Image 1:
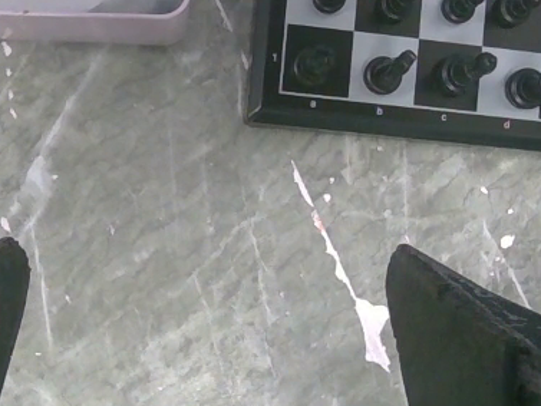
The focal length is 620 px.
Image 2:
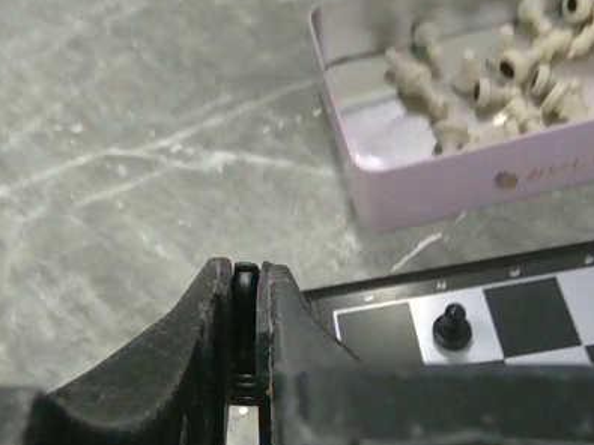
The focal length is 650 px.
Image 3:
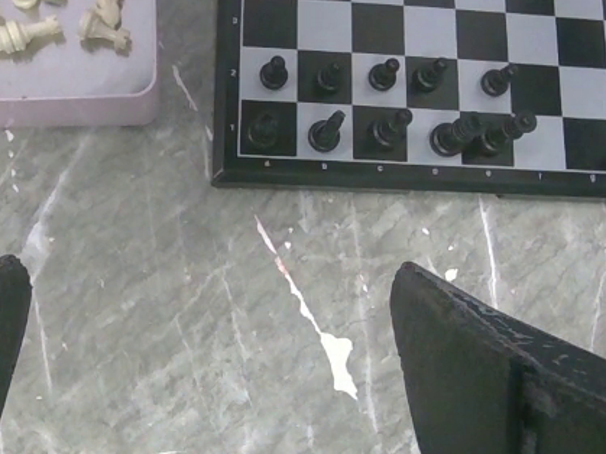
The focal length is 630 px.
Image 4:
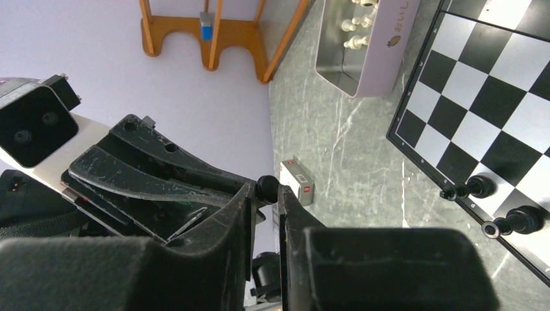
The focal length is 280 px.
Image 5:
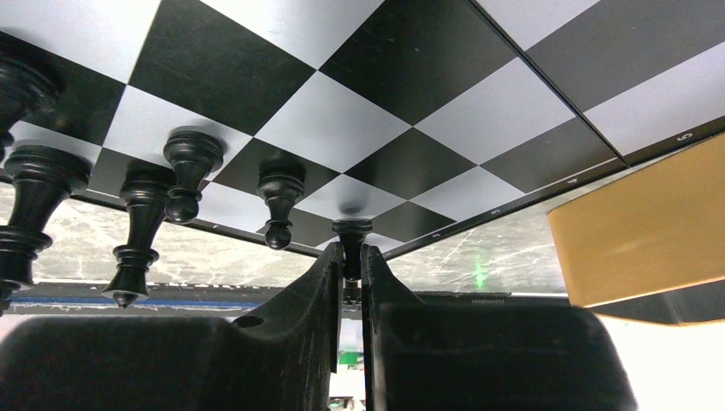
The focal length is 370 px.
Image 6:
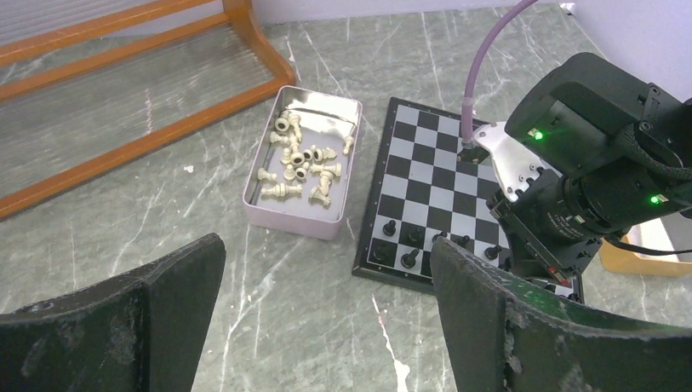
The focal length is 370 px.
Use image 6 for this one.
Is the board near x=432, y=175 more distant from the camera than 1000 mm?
no
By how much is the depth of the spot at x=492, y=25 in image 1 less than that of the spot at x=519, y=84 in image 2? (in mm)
46
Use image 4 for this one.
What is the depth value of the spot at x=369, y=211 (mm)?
412
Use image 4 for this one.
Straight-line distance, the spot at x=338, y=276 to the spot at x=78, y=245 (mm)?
31
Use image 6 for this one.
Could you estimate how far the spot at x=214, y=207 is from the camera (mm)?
452
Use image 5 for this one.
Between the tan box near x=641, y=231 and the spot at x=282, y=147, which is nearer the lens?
spot at x=282, y=147
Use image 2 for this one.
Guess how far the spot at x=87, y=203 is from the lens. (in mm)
354
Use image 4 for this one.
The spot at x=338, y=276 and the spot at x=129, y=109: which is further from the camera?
spot at x=129, y=109
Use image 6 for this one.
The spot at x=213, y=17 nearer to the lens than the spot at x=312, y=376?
no
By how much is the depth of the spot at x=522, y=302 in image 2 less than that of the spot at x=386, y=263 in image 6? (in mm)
153
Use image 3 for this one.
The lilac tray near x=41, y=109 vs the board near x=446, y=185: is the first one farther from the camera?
no
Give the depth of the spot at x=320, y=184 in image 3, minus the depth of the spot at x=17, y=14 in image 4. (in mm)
-246
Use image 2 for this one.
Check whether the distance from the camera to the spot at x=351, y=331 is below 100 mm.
no
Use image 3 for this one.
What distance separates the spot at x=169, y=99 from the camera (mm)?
353
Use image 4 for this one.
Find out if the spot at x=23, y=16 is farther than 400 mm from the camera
yes
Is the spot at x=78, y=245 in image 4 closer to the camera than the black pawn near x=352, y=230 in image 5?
yes
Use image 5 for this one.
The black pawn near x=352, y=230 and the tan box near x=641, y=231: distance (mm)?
120
